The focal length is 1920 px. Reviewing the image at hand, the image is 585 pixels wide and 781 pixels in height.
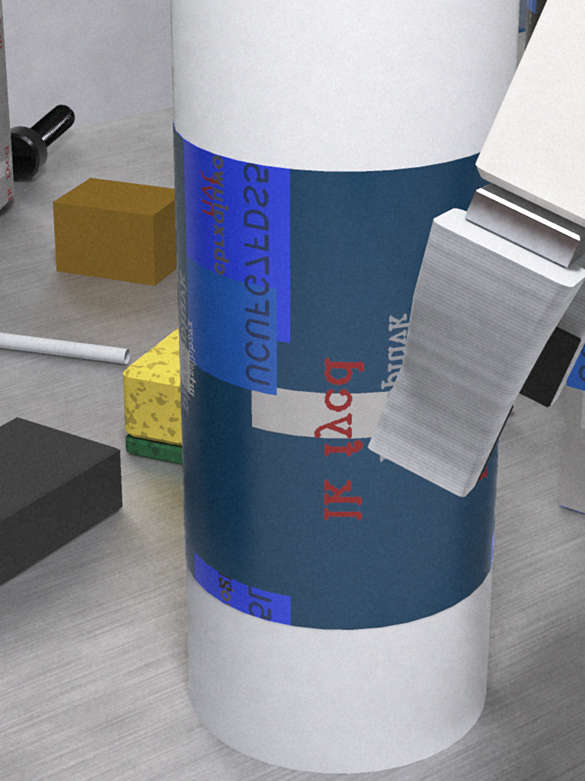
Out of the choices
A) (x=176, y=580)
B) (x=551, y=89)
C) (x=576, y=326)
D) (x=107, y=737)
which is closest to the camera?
(x=551, y=89)

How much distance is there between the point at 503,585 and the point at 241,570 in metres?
0.12

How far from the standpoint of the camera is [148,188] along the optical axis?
2.502ft

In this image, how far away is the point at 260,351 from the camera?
0.42m

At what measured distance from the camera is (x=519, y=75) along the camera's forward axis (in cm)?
32.2

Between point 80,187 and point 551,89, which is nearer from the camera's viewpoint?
point 551,89

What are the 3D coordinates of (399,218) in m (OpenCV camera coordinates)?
(0.022, -0.036, 0.402)

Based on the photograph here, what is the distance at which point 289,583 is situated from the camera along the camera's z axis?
1.439 ft

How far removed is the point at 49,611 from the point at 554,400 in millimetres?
181

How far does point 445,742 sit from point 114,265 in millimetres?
330

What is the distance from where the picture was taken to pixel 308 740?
17.92 inches

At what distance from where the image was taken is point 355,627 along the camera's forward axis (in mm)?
441

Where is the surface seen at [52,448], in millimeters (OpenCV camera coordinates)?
(-71, 17, 571)

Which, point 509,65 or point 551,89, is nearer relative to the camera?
point 551,89

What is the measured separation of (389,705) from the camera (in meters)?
0.45

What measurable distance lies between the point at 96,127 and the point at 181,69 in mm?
534

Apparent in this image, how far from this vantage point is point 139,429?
1.990 feet
